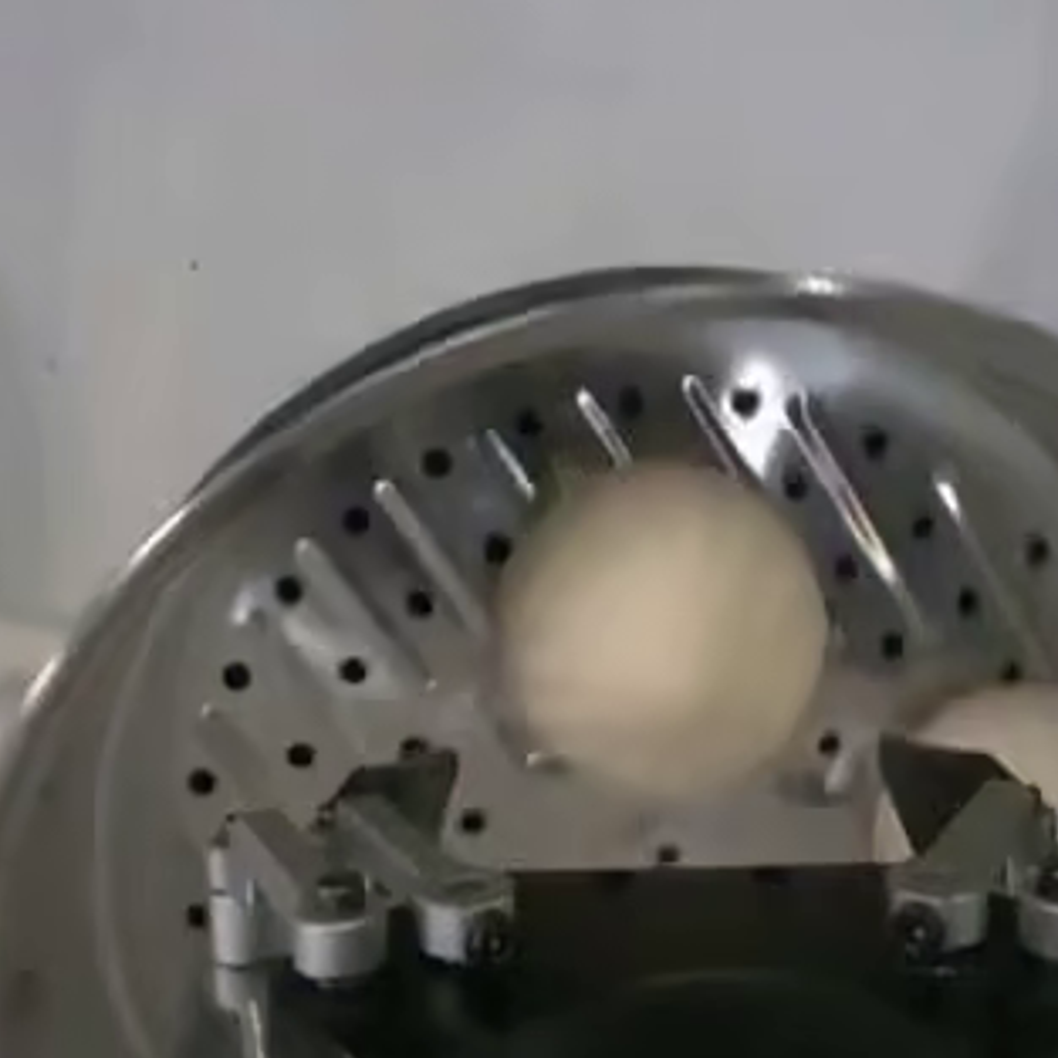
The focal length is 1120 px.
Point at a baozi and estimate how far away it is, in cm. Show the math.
Position in the image: (667, 630)
Edge pixels: (662, 461), (662, 802)
Span in pixels = 802 - 461 = 341 px
Real span ≈ 7.5 cm
Depth = focal length · real span / span in pixels = 1120 · 7.5 / 341 = 24.6 cm
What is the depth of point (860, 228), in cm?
41.5
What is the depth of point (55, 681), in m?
0.19
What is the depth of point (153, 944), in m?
0.27
